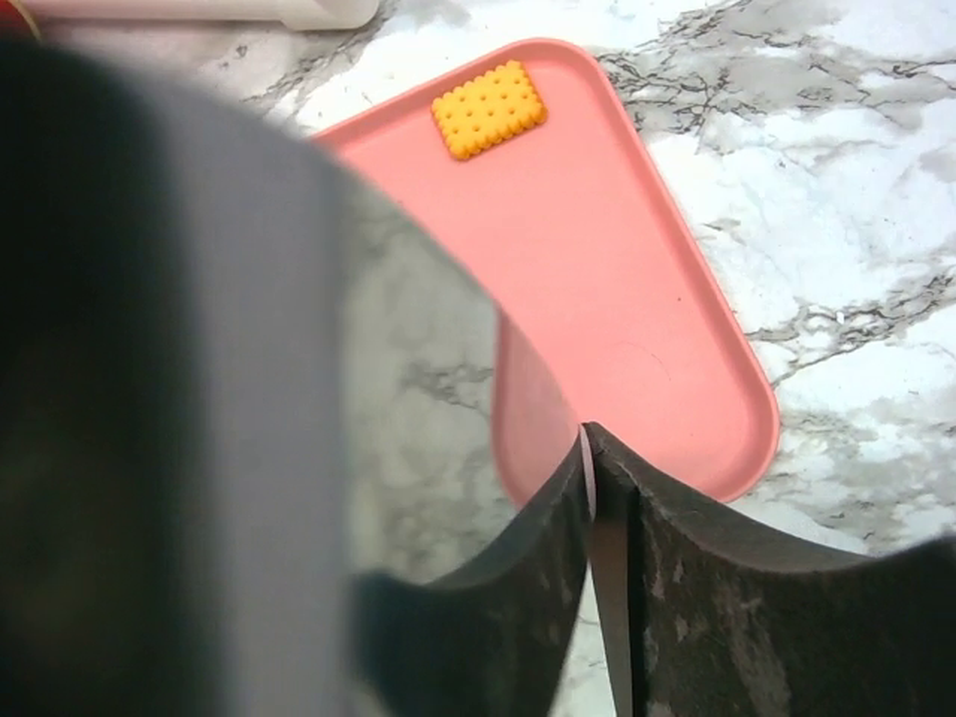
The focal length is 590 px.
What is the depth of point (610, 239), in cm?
25.5
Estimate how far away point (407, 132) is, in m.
0.280
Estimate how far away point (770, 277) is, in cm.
24.4
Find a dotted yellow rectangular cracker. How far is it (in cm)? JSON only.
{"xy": [496, 105], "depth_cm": 26.8}
